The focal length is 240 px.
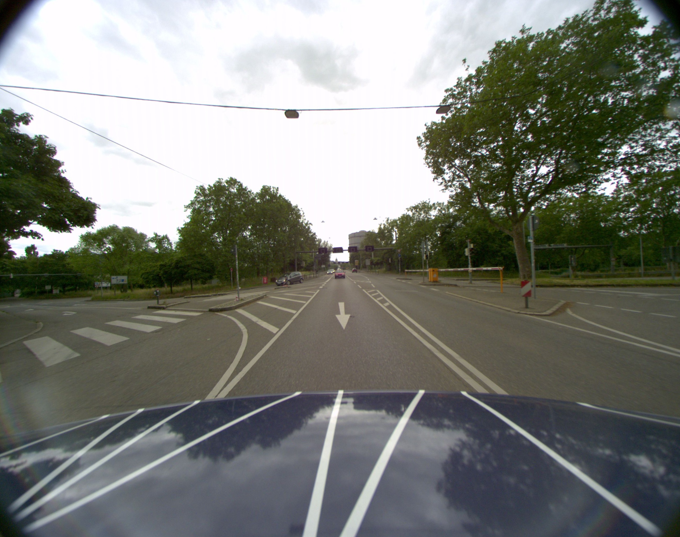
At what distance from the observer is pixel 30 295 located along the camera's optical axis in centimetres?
6786

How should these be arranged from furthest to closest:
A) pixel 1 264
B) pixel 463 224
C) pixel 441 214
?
pixel 441 214
pixel 463 224
pixel 1 264

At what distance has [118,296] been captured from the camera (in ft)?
141

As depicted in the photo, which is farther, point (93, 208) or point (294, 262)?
point (294, 262)

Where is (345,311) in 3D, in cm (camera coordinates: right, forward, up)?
(21, 934, -167)

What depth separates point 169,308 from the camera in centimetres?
1319

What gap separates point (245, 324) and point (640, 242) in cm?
5367

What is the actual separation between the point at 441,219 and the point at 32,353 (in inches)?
1574

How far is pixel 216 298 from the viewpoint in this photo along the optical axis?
18.4 meters

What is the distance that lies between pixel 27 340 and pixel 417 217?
4429 centimetres

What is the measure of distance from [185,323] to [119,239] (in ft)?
175

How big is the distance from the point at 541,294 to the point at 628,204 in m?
39.2

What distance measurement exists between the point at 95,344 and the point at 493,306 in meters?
12.5

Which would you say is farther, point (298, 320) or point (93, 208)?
point (93, 208)

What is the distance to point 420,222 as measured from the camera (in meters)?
43.8

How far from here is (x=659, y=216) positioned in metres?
31.8

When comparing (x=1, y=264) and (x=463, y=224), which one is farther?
(x=463, y=224)

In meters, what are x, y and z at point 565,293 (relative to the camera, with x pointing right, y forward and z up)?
(11.60, 12.23, -1.29)

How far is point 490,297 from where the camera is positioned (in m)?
10.7

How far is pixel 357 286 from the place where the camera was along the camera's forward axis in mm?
20920

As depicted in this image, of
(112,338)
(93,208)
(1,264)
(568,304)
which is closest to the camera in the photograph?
(112,338)

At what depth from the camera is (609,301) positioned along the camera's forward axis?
9.39 m

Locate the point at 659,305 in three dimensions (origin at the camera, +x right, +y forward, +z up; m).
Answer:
(11.03, 8.17, -1.30)
